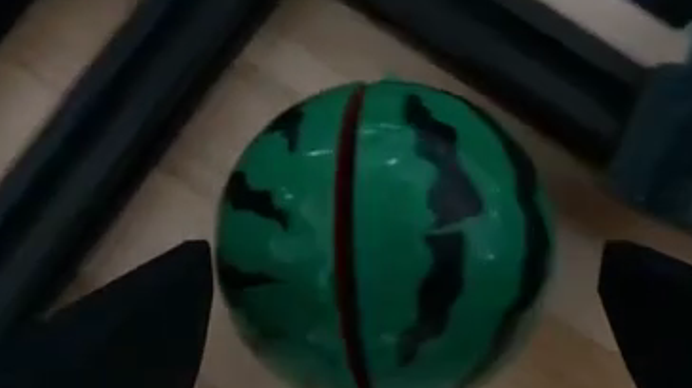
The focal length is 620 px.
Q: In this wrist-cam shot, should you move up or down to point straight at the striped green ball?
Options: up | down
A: up
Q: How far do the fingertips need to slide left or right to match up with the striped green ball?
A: 0.005 m left
